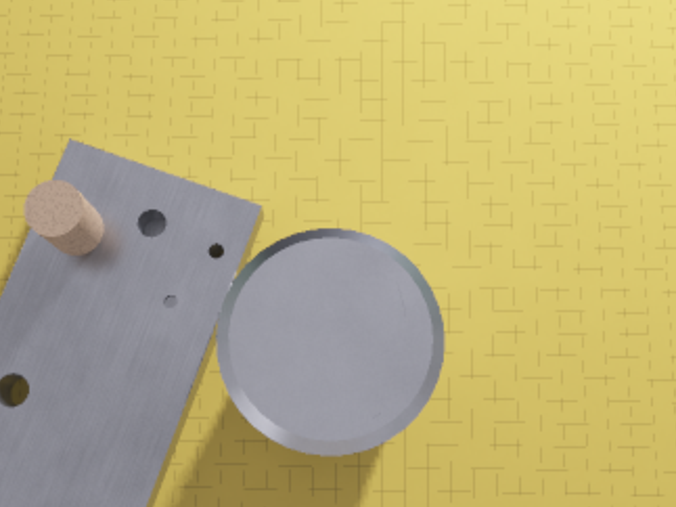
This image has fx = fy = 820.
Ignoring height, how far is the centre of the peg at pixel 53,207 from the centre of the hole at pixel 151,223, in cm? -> 3.2
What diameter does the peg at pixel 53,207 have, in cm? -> 2.3
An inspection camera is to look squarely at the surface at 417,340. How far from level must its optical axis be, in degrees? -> 90
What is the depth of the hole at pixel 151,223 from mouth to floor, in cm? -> 1.4
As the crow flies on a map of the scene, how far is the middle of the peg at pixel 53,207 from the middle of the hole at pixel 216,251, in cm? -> 6.0
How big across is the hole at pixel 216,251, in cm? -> 0.7
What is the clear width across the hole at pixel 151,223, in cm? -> 1.2
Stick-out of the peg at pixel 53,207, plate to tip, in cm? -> 3.1
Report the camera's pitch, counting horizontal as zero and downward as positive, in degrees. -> 76
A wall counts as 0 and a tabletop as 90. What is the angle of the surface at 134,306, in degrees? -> 90
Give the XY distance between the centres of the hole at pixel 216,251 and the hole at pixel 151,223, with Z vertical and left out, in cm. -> 3.0
